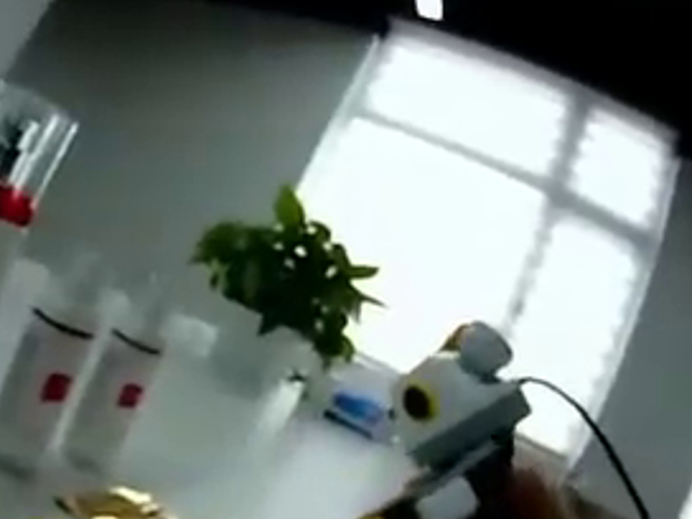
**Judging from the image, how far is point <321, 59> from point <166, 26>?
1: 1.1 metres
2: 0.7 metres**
1

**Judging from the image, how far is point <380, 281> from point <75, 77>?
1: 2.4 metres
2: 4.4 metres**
1

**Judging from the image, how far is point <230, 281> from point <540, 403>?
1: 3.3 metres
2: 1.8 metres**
2

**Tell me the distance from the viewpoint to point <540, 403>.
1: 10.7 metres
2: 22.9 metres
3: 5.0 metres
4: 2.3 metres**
4

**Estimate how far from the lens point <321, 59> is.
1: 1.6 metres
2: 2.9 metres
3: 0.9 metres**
2

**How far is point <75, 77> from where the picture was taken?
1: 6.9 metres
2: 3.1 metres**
2

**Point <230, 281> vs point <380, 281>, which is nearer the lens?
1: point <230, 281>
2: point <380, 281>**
1

